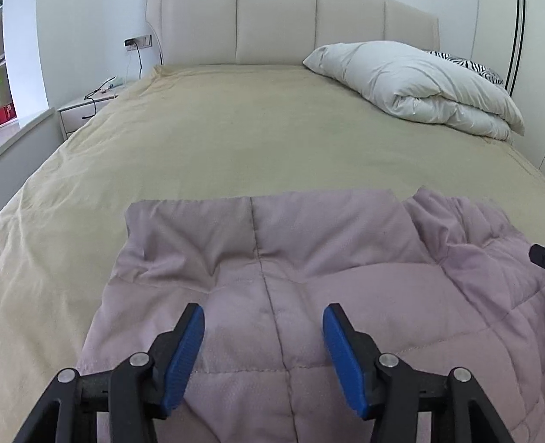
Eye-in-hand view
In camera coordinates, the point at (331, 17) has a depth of 121 cm.
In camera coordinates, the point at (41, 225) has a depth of 28 cm.
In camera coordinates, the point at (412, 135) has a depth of 66 cm.
